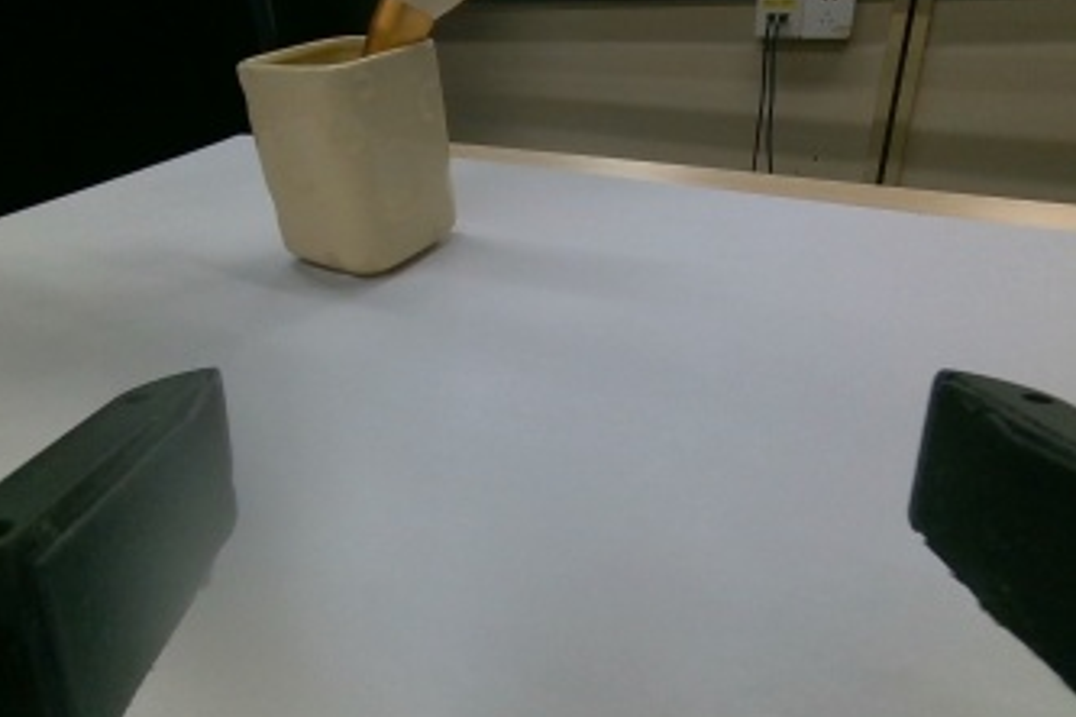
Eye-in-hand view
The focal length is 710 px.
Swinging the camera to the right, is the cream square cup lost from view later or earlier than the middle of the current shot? Earlier.
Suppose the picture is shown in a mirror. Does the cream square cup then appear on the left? No.
